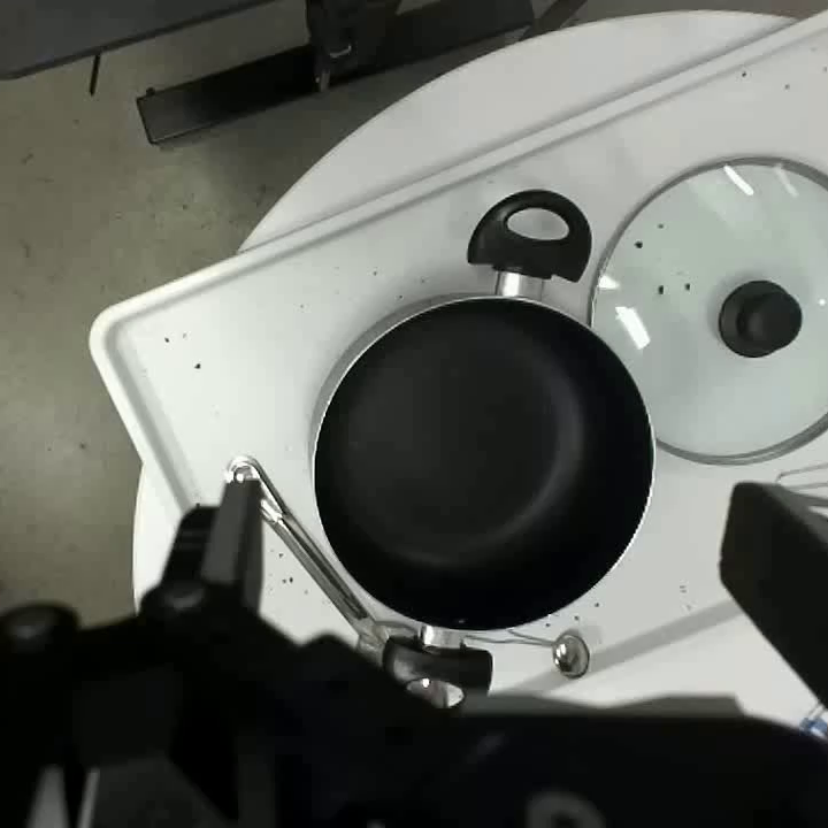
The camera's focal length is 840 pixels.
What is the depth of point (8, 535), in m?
1.502
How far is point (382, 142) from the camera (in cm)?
66.0
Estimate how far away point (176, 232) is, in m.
1.404
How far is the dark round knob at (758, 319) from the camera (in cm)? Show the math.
Actual size ≈ 5.7 cm
Edge pixels: (742, 286), (774, 350)
Size in pixels = sqrt((774 - 742)^2 + (350 - 286)^2) = 72 px
Depth = focal length * actual size / size in pixels = 840 * 5.7 / 72 = 66.5 cm
